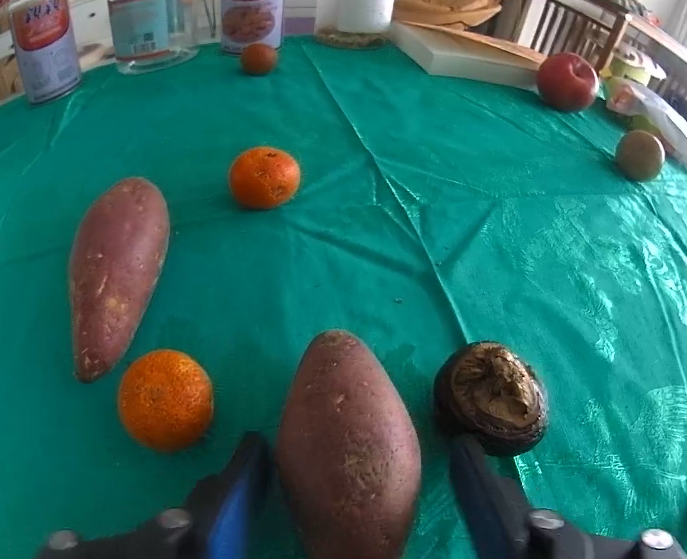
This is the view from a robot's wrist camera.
### How far back from the lens is the sweet potato at pixel 349,467?
(A) 1.7 inches
(B) 6.8 inches
(C) 13.7 inches
(D) 3.3 inches
(D)

### Could you figure out which of the orange at pixel 164,399 and the point at 42,289 is farther away?
(A) the orange at pixel 164,399
(B) the point at 42,289
(B)

### Between the orange at pixel 164,399 and the sweet potato at pixel 349,467, how far is it?
(A) 4.5 inches
(B) 1.1 inches
(C) 2.3 inches
(C)

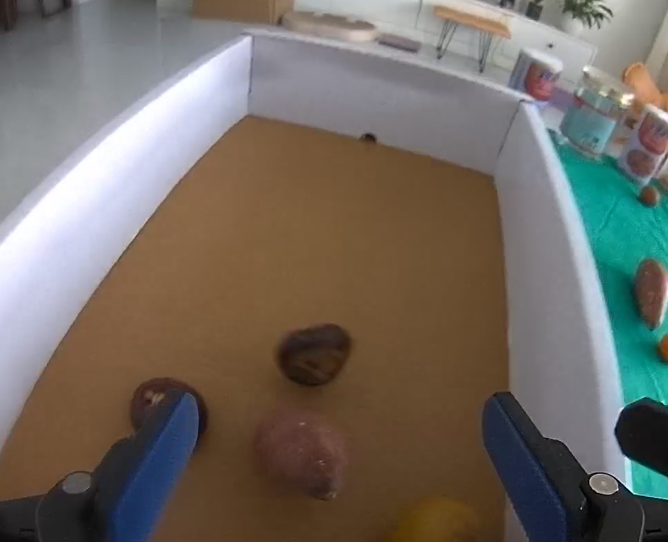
### How far back from the lens is the point at 476,486?
(A) 8.2 inches
(B) 5.5 inches
(A)

### Could you figure out which of the point at 498,171 and the white-walled box at pixel 549,211 is farther away?
(A) the point at 498,171
(B) the white-walled box at pixel 549,211
(A)

### Between the point at 649,341 and the white-walled box at pixel 549,211, how far is it?
(A) 23.8 inches
(B) 16.0 inches
(C) 7.2 inches
(D) 10.8 inches
(C)

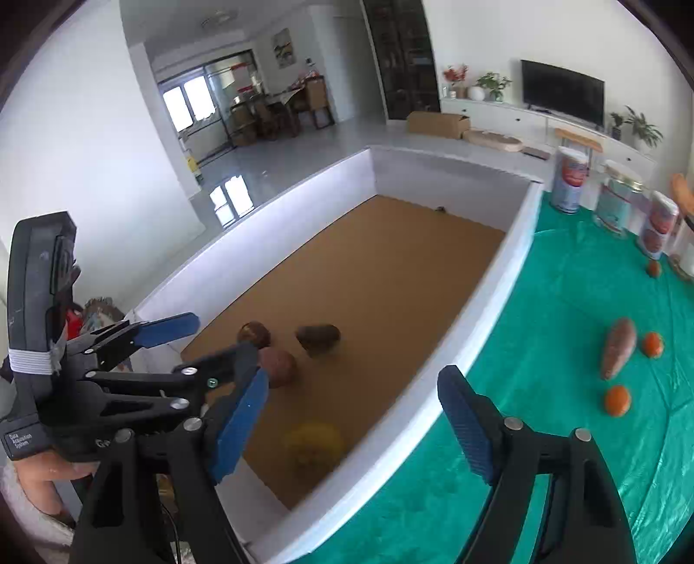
### How far back from the lens is the yellow fruit at pixel 314,442?
(A) 7.2 inches
(B) 3.7 inches
(A)

### Could you figure out which of the point at 397,113 and the green cloth at pixel 544,390 is farther away?
(A) the point at 397,113
(B) the green cloth at pixel 544,390
(A)

### Between the yellow fruit at pixel 314,442 and the green cloth at pixel 544,390, how far is it?
(A) 8.1 inches
(B) 5.5 inches
(A)

